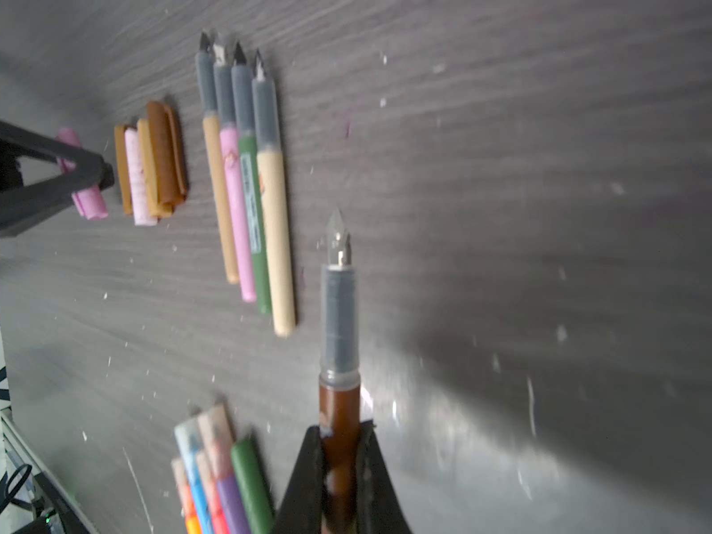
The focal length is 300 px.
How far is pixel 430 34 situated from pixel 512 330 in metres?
0.099

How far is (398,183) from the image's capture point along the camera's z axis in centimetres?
11.6

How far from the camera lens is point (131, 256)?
22.0 cm

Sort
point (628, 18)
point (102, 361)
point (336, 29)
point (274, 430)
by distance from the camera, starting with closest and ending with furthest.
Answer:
point (628, 18) < point (336, 29) < point (274, 430) < point (102, 361)

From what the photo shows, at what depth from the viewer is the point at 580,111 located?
0.291ft

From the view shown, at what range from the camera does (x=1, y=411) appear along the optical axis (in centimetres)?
50.6

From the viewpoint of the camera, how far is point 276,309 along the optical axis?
140 millimetres

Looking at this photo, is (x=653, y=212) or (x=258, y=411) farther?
(x=258, y=411)

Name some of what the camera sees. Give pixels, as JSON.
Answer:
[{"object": "brown pen", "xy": [340, 324]}]

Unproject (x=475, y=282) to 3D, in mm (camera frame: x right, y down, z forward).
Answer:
(41, 5, 106)

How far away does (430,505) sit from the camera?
0.121 metres

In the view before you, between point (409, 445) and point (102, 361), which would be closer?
point (409, 445)

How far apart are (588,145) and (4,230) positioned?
0.319m

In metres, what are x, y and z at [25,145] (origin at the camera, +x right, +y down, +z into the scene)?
(-0.206, -0.071, 0.175)

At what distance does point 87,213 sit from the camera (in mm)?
201

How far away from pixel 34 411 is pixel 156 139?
1.638 ft

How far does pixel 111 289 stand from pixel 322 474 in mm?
264

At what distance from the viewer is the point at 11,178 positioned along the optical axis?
7.56 inches
